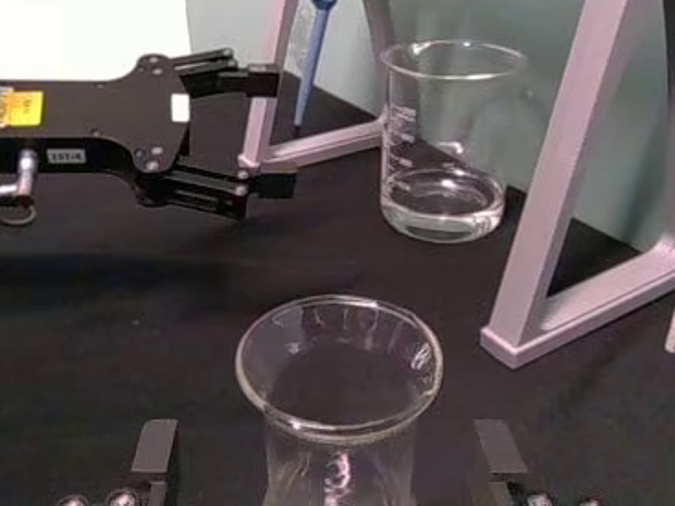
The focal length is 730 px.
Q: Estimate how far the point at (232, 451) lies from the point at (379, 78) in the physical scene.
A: 44.4 centimeters.
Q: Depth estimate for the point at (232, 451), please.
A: 33.0 centimeters.
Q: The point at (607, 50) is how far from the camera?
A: 32.4 centimeters.
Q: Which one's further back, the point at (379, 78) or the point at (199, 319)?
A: The point at (379, 78).
